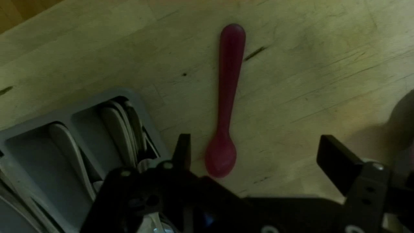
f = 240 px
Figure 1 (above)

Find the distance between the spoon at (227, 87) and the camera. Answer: ~8.7 in
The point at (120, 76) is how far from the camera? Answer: ~8.6 in
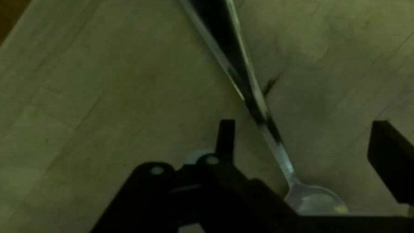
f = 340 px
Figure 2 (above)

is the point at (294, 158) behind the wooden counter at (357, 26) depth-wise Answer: yep
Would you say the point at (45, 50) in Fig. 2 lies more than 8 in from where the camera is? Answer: nope
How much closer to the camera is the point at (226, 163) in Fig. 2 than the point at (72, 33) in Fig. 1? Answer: 3.3 in
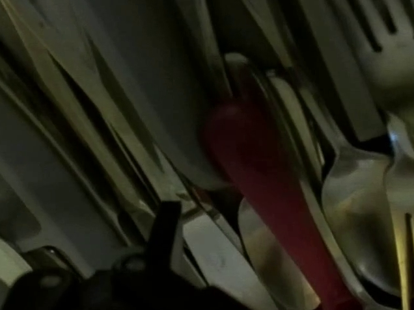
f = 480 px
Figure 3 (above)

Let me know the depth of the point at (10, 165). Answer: ~7.2 in
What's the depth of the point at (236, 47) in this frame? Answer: ~6.9 in
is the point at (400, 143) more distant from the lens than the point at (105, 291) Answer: yep
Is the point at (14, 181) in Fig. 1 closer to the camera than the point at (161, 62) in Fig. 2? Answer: nope
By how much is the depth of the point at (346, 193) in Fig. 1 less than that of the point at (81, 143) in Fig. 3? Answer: 2.8 in
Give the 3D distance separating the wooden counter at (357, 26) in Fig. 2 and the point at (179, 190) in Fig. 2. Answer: ~4.4 in
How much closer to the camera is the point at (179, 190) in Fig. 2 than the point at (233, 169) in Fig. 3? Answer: 2.5 in
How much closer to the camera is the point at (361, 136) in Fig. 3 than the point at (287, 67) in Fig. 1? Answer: 2.2 in
